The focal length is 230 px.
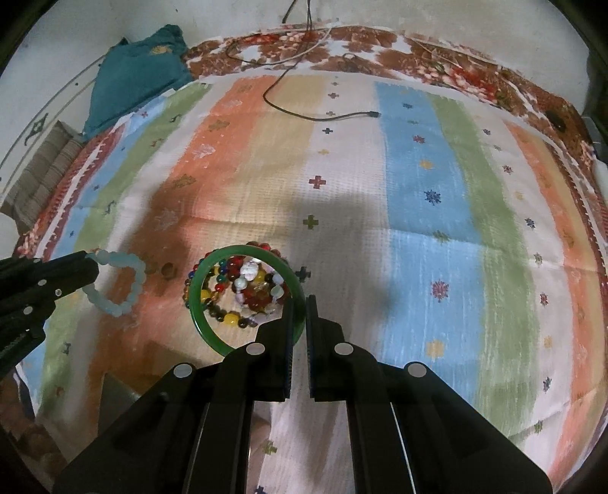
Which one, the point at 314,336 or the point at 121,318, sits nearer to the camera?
the point at 314,336

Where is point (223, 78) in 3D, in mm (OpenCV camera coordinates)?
(-204, -436, 454)

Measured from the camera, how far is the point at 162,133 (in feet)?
1.207

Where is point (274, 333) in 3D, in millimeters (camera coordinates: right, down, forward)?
(-11, 34, 90)

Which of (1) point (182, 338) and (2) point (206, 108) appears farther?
(2) point (206, 108)

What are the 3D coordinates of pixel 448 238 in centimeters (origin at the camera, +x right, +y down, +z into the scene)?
(15.9, -1.1, 22.0)

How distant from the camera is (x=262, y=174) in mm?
284

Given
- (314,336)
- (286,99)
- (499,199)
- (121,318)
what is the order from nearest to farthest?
(314,336), (121,318), (499,199), (286,99)

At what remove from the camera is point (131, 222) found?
0.267m

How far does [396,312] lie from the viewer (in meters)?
0.195

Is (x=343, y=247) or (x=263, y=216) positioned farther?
(x=263, y=216)

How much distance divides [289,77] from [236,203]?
1.189 ft

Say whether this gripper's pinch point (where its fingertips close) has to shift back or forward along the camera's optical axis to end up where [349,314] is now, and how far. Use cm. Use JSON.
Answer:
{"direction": "forward", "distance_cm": 7.0}

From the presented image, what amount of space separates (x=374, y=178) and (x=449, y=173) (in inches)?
4.63

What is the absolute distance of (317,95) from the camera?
36.8 cm

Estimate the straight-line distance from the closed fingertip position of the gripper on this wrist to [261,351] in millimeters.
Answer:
56

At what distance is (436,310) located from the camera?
19.2 cm

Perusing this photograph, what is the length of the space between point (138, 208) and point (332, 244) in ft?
0.913

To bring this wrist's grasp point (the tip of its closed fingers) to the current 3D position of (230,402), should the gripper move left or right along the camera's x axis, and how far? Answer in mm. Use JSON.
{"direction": "left", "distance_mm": 21}

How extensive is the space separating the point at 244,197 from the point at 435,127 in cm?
33.7

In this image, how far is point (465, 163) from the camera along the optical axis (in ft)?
0.904

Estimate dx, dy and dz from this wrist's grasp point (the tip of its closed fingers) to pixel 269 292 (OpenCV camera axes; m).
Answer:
(-0.031, 0.002, 0.075)

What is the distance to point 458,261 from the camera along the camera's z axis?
0.209 m

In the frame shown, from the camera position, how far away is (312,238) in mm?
237

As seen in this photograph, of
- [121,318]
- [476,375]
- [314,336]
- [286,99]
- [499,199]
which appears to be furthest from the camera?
[286,99]

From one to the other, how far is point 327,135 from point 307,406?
334mm

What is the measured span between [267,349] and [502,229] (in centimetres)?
31.3
